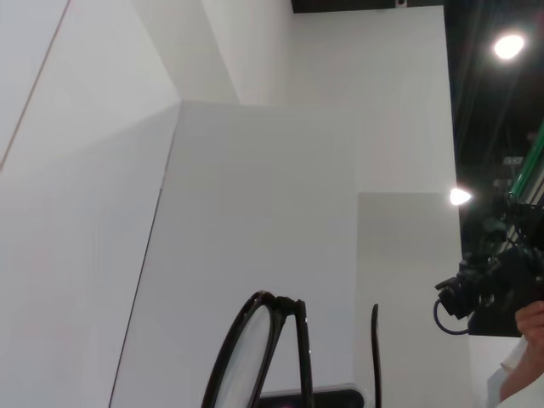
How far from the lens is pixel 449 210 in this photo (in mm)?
2148

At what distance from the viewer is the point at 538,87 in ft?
12.333

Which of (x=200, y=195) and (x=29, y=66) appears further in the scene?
(x=200, y=195)

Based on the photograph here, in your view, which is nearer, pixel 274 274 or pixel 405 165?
pixel 274 274

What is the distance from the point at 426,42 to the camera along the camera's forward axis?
2.625 metres

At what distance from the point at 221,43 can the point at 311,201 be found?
676 mm

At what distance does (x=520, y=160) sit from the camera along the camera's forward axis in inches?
177.12

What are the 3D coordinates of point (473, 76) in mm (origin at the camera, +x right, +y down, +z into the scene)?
(1536, -965, 3888)

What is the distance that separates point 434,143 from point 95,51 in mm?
1830

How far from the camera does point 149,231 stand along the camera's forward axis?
0.992 meters

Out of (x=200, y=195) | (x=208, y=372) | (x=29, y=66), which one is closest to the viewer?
(x=29, y=66)

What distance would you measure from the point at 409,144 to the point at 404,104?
0.228 m

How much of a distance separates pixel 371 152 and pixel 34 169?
1.837 meters

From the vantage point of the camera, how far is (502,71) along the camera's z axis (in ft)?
12.296

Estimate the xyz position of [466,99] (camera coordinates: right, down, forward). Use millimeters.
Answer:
(1567, -838, 4098)

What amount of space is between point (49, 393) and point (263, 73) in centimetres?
155.7

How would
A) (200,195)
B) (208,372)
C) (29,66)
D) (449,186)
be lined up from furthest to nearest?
(449,186), (200,195), (208,372), (29,66)

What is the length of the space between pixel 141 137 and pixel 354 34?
2.011 meters

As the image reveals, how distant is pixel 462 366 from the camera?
1.842 meters

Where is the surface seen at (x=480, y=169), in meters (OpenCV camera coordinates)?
(1.955, -0.337, 4.766)

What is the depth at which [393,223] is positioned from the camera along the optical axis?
6.983 ft

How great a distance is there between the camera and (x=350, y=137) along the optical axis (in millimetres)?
1096

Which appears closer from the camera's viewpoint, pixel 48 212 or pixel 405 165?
pixel 48 212
